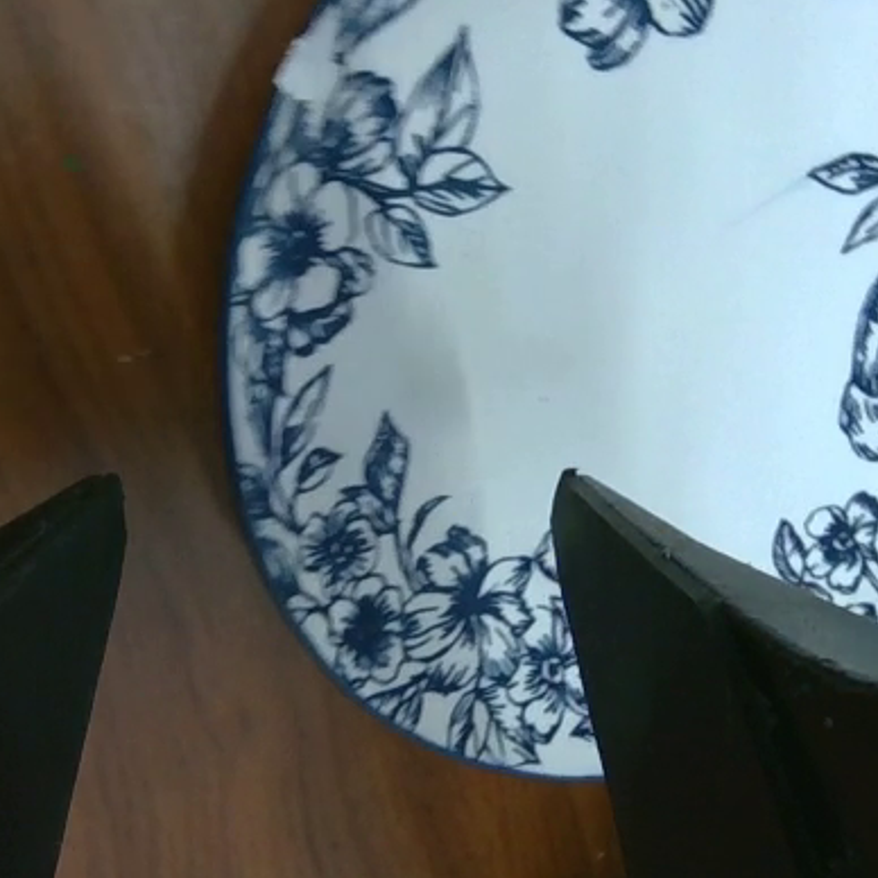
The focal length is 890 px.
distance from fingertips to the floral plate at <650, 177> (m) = 0.09
